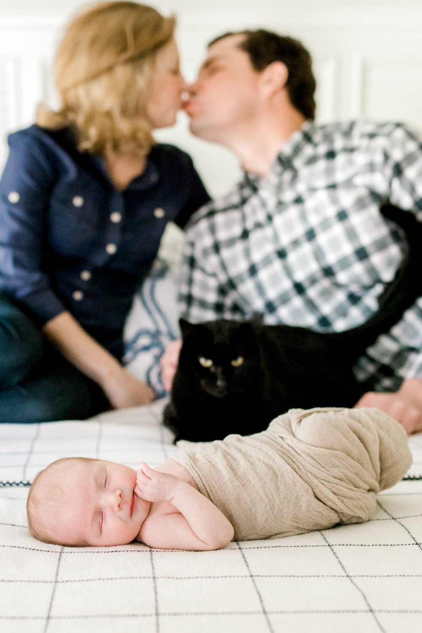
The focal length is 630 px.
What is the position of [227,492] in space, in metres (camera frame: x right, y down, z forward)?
(0.02, 0.22, 0.79)

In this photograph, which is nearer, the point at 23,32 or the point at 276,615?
the point at 276,615

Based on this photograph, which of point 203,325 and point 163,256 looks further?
point 163,256

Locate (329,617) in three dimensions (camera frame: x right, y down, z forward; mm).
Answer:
(113, 287, 619)

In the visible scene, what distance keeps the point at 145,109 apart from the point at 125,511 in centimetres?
105

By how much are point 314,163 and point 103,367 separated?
28.8 inches

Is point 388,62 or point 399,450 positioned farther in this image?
point 388,62

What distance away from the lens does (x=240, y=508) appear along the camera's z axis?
790 millimetres

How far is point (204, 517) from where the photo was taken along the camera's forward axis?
754 millimetres

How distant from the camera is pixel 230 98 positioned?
1616 millimetres

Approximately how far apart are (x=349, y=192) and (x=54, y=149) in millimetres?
713

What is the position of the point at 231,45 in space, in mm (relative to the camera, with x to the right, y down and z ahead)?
(56, -725, 1672)

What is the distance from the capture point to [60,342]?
1.47 metres

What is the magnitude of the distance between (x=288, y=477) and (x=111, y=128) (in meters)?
0.99

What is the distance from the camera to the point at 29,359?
4.33ft

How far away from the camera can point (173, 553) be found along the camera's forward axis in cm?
75

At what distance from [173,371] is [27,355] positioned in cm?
31

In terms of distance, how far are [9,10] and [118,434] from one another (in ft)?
4.78

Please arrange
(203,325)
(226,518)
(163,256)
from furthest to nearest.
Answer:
(163,256) > (203,325) > (226,518)

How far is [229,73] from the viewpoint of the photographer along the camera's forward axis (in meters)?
1.63

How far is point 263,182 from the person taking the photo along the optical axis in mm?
1686

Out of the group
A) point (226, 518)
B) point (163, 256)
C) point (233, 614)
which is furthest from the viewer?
point (163, 256)

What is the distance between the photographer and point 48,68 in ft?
6.44
